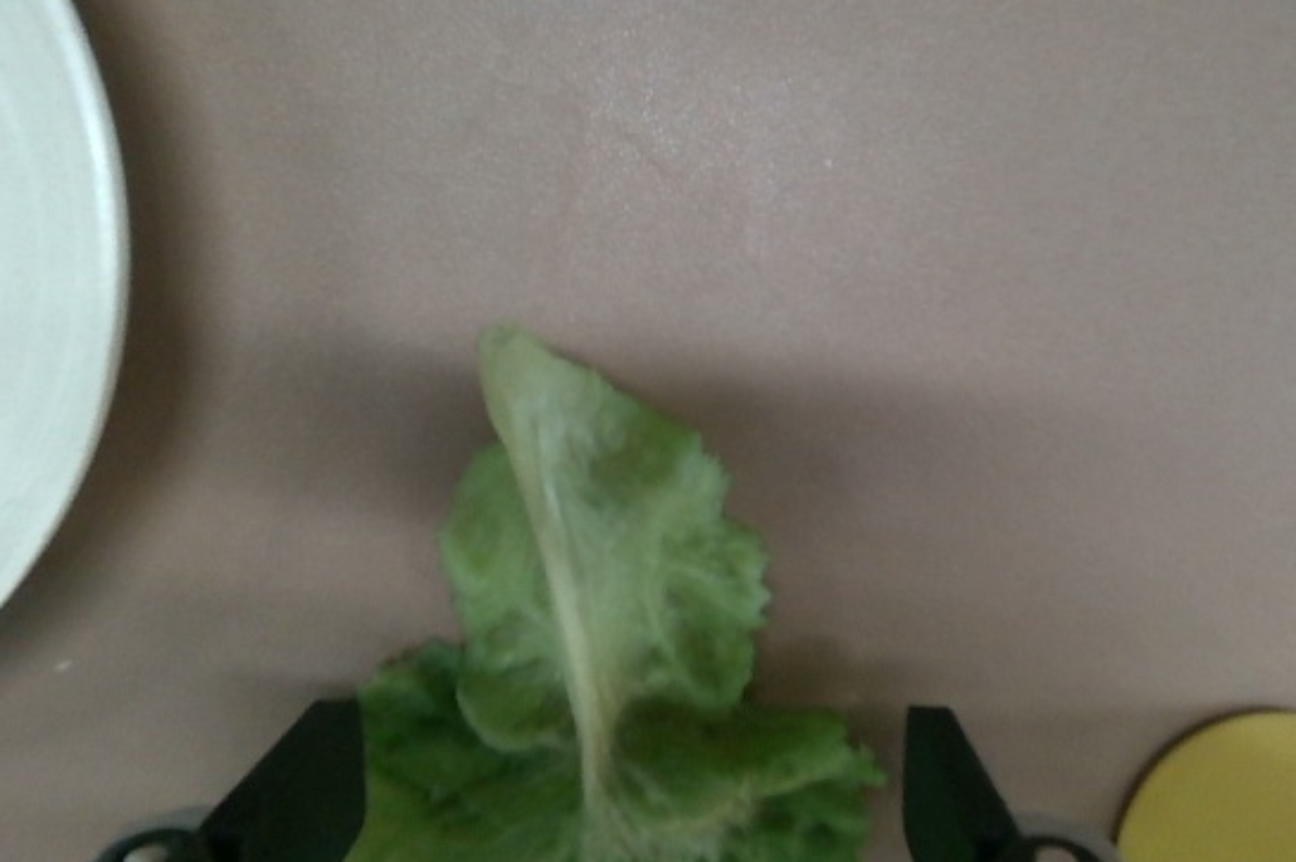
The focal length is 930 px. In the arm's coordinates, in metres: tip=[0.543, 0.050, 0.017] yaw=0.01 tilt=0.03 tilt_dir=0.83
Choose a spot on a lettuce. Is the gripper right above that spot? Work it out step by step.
Lettuce: at (584, 794)
Going straight down, the gripper lands at: (644, 716)
Error right in the picture ≈ -0.012 m
Error up in the picture ≈ -0.016 m
Picture right, in the arm's axes = (cos(yaw), sin(yaw)) = (cos(0.01), sin(0.01)) = (1.000, 0.010)
Picture up, in the arm's axes = (-sin(yaw), cos(yaw)) = (-0.010, 1.000)
Move = error right × picture right + error up × picture up = -0.012 × (1.000, 0.010) + (-0.016) × (-0.010, 1.000) = (-0.012, -0.016) m
New position = tip + move = (0.543, 0.050) + (-0.012, -0.016) = (0.531, 0.034) m
Length of the move = √((-0.012)² + (-0.016)²) = 0.02000 m
Lined up (within 0.02 m)? 0.02000 ≥ 0.02, so no
